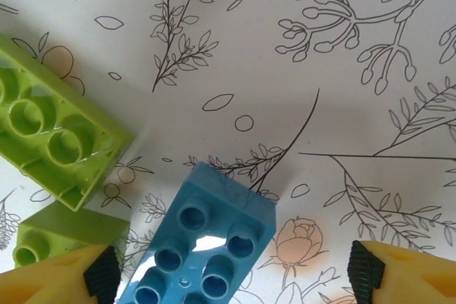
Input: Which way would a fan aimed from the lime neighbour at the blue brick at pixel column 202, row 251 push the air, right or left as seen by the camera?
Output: right
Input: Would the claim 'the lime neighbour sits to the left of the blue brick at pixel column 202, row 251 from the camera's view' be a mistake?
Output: no
